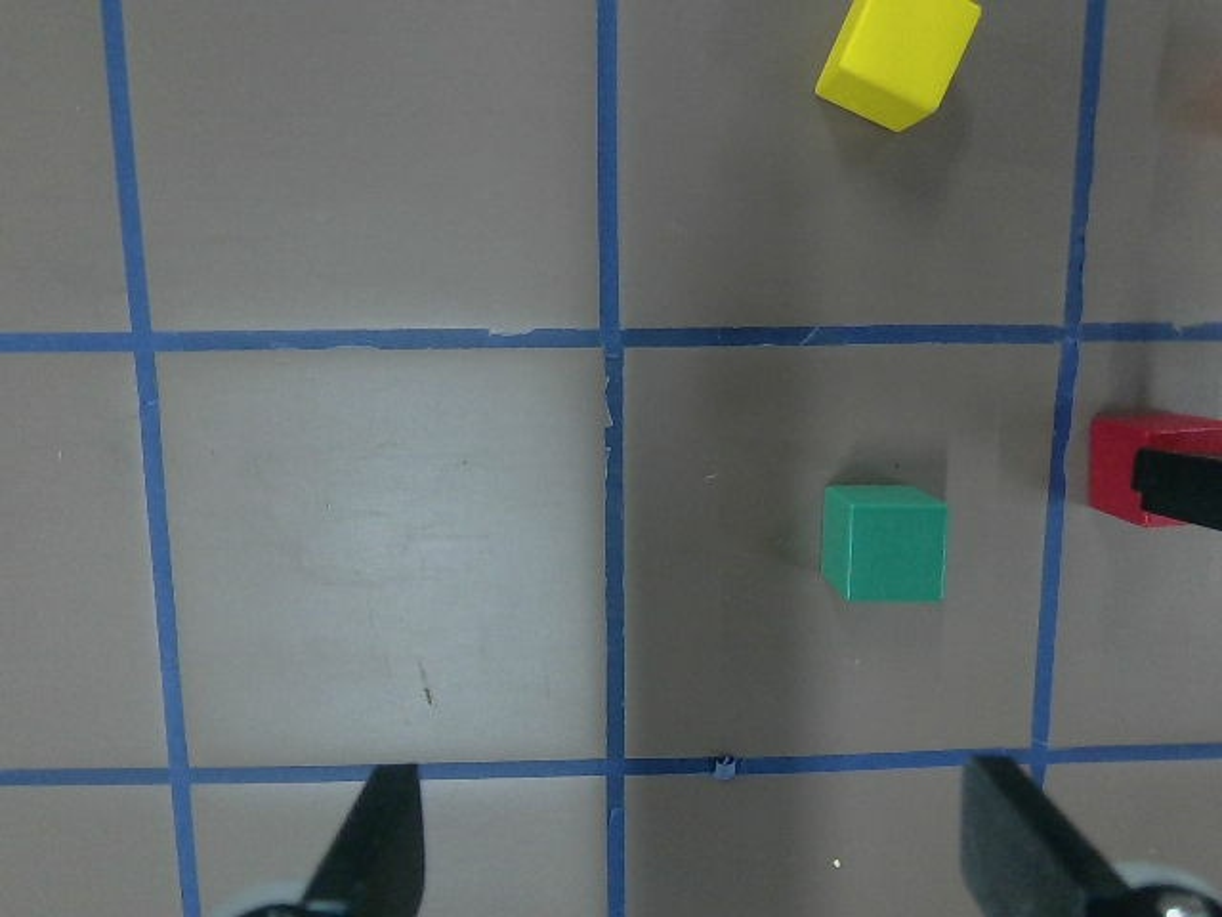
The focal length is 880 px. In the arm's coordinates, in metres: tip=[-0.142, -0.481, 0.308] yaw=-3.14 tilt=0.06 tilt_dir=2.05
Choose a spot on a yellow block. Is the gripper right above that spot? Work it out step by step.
Yellow block: at (898, 52)
Spot straight below the gripper: (624, 478)
Error right in the picture ≈ 0.119 m
Error up in the picture ≈ 0.200 m
Picture right, in the arm's axes = (cos(yaw), sin(yaw)) = (cos(-3.14), sin(-3.14)) = (-1.000, -0.002)
Picture up, in the arm's axes = (-sin(yaw), cos(yaw)) = (0.002, -1.000)
Move = error right × picture right + error up × picture up = 0.119 × (-1.000, -0.002) + 0.200 × (0.002, -1.000) = (-0.119, -0.200) m
Goal = tip + move = (-0.142, -0.481) + (-0.119, -0.200) = (-0.261, -0.681) m
Length of the move = √((-0.119)² + (-0.200)²) = 0.233 m
Lined up (within 0.02 m)? 0.233 ≥ 0.02, so no
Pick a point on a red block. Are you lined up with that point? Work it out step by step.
Red block: at (1117, 434)
Spot straight below the gripper: (624, 478)
Error right in the picture ≈ 0.251 m
Error up in the picture ≈ 0.025 m
Picture right, in the arm's axes = (cos(yaw), sin(yaw)) = (cos(-3.14), sin(-3.14)) = (-1.000, -0.002)
Picture up, in the arm's axes = (-sin(yaw), cos(yaw)) = (0.002, -1.000)
Move = error right × picture right + error up × picture up = 0.251 × (-1.000, -0.002) + 0.025 × (0.002, -1.000) = (-0.251, -0.026) m
Goal = tip + move = (-0.142, -0.481) + (-0.251, -0.026) = (-0.393, -0.507) m
Length of the move = √((-0.251)² + (-0.026)²) = 0.252 m
Lined up (within 0.02 m)? 0.252 ≥ 0.02, so no
